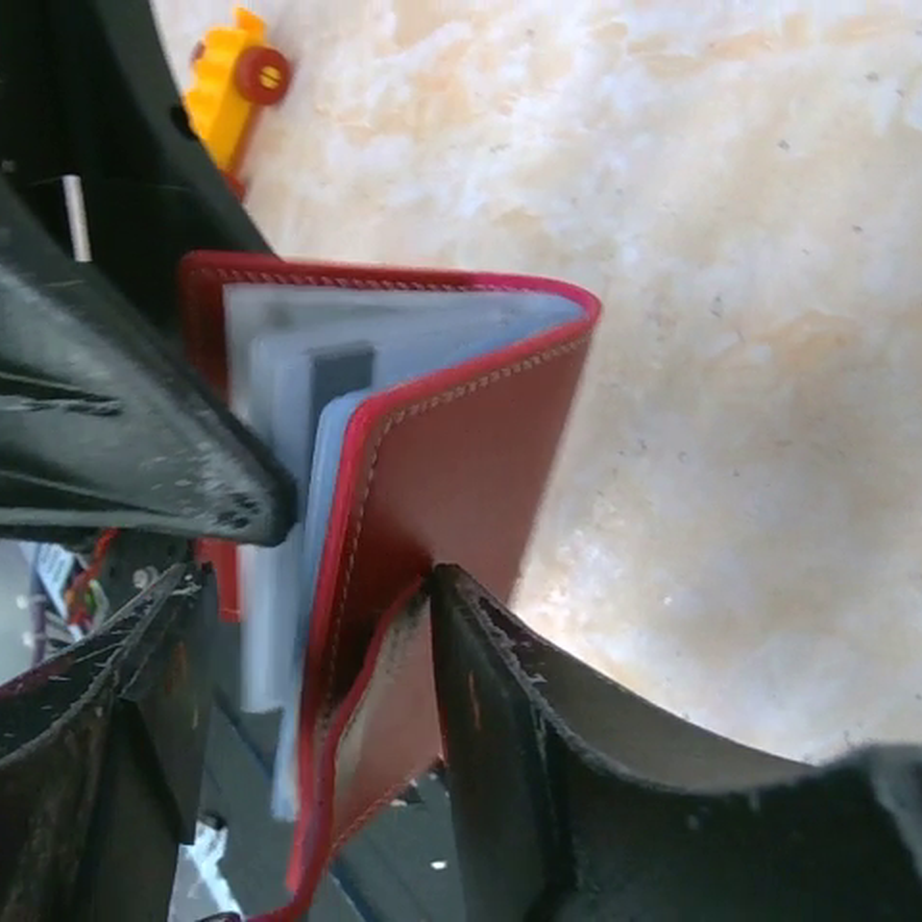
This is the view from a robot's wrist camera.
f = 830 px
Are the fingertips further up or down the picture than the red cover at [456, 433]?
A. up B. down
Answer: B. down
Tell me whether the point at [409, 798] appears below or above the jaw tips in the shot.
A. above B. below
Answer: B. below
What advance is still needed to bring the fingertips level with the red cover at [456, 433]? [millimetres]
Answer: 12 mm
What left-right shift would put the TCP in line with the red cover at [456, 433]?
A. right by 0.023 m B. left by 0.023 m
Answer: A. right by 0.023 m
